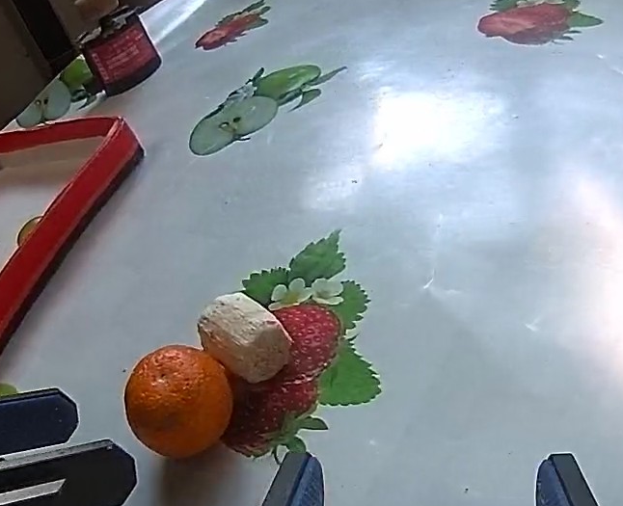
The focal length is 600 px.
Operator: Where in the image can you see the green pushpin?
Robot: The camera can't see the green pushpin from here.
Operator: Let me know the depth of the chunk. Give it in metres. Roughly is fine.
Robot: 0.19 m
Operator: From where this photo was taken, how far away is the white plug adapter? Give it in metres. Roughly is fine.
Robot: I can't find the white plug adapter in this picture.
